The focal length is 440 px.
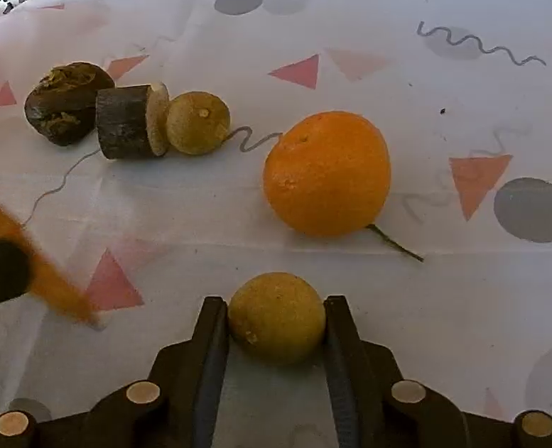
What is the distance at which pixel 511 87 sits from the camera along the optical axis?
16.6cm

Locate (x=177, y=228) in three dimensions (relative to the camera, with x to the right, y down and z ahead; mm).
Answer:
(-35, 2, 154)

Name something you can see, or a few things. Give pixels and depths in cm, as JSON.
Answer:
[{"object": "cut cylinder", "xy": [130, 121], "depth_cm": 15.5}, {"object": "lumpy dark brown root", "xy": [65, 111], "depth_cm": 17.9}]

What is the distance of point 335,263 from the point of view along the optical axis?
0.137 meters

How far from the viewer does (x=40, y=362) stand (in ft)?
0.426

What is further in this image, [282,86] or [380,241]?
[282,86]

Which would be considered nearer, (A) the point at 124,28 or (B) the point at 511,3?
(B) the point at 511,3

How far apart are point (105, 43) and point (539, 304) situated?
260 mm

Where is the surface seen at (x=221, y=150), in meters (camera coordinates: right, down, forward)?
(-0.022, -0.029, 0.173)

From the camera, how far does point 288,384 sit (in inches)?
4.64

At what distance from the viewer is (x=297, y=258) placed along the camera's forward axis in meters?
0.140

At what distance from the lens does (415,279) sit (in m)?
0.129

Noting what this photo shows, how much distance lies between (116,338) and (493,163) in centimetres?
14.6

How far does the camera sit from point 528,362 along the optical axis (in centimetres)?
10.7

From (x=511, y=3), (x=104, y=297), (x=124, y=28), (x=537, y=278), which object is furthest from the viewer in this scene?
(x=124, y=28)

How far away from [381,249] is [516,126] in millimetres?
81

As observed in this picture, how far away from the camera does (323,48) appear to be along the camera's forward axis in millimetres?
201

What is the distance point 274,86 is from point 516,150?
0.108 meters
